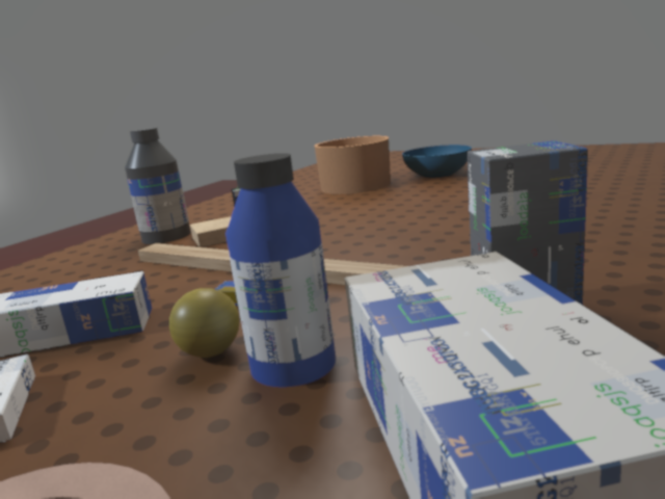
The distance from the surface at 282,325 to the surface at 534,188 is 160 mm.
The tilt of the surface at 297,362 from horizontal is 89 degrees.
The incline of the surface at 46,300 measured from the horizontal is 1 degree.
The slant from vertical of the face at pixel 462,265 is 90 degrees.
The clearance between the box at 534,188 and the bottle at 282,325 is 97 mm.
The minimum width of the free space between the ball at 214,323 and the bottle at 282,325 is 12 mm.
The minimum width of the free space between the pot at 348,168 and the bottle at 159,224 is 214 mm.
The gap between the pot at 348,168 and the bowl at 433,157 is 21 mm.
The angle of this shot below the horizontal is 18 degrees.
